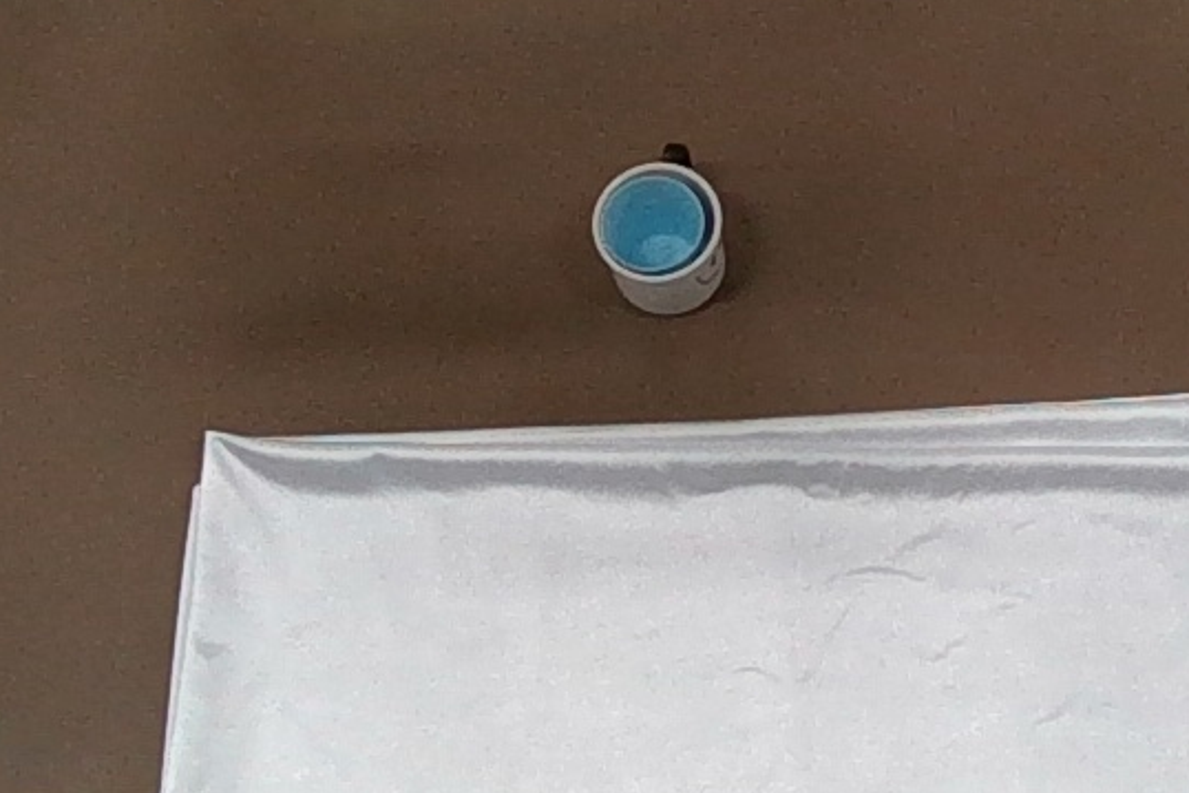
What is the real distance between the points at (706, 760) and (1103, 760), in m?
0.276
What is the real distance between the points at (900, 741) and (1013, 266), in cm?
37.4
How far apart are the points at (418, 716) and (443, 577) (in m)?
0.099
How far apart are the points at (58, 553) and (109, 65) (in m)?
0.415
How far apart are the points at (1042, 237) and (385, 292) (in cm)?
52.0
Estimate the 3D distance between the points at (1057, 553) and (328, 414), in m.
0.560
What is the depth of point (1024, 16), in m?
1.223
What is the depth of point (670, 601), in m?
1.054
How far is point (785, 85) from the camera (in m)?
1.202
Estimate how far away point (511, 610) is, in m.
1.052
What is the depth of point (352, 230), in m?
1.172
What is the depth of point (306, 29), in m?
1.233
